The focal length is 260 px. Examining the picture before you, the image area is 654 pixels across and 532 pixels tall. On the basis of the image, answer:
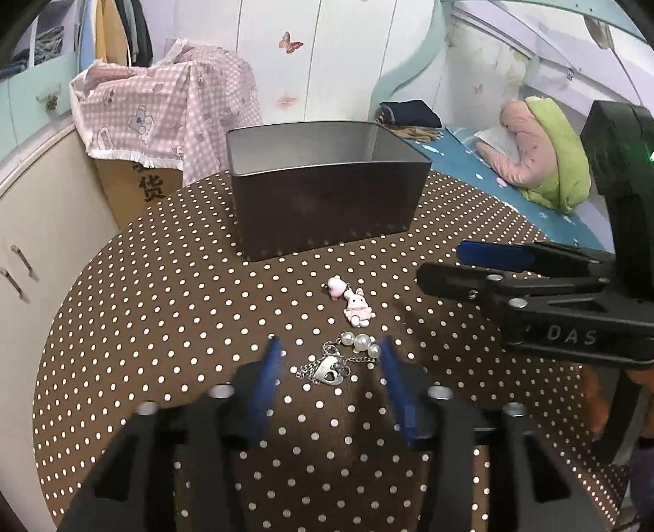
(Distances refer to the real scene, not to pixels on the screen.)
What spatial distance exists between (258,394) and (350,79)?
1.58 meters

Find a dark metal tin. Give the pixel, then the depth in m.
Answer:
[328,191], 0.162 m

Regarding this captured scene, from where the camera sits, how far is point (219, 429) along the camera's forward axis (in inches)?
2.22

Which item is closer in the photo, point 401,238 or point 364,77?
point 401,238

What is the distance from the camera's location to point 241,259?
18.3 cm

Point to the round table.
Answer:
(141,323)

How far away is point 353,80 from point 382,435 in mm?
1591

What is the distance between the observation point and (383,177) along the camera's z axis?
0.553 feet

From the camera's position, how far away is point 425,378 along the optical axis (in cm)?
8.1

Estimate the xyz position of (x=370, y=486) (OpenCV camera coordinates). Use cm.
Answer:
(2.0, 10.4, 9.1)

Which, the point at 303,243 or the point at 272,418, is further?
the point at 303,243

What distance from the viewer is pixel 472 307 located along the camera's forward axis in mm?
170

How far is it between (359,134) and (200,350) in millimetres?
229

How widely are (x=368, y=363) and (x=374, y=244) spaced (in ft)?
0.33

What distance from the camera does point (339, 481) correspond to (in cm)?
9.2

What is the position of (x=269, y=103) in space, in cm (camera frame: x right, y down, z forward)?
(-32.5, -90.8, 123.7)

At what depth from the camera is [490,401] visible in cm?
12.1

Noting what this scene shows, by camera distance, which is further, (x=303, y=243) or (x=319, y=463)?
(x=303, y=243)

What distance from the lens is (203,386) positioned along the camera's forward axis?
0.12m
